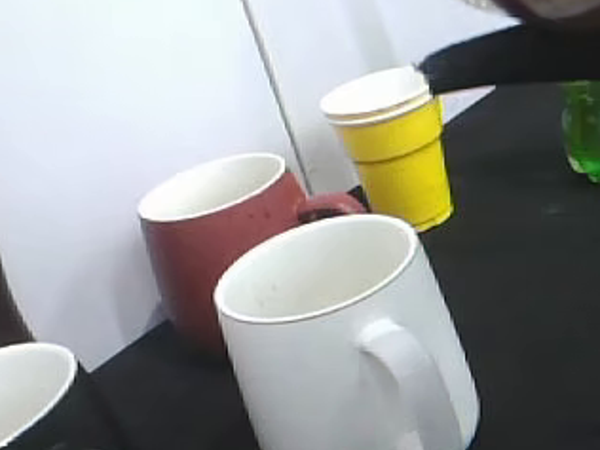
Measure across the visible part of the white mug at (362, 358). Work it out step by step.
Actual size ≈ 8.5 cm
Edge pixels: (243, 399), (454, 328)
Size in pixels = √((454 − 243)² + (399 − 328)²) = 223 px
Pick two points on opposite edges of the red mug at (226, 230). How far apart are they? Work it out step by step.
Actual size ≈ 9.1 cm
Edge pixels: (162, 295), (287, 170)
Size in pixels = √((287 − 162)² + (295 − 170)²) = 177 px
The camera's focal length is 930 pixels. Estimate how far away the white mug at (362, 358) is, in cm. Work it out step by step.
Distance from the camera = focal length × actual size / size in pixels = 930 × 8.5 / 223 = 35.4 cm
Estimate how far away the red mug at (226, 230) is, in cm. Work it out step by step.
Distance from the camera = focal length × actual size / size in pixels = 930 × 9.1 / 177 = 47.8 cm
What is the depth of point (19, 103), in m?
0.48
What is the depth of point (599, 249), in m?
0.49
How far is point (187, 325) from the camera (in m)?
0.48
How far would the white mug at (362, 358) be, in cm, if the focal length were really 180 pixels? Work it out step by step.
Distance from the camera = focal length × actual size / size in pixels = 180 × 8.5 / 223 = 6.9 cm
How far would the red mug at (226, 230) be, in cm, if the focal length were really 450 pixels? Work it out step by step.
Distance from the camera = focal length × actual size / size in pixels = 450 × 9.1 / 177 = 23.1 cm
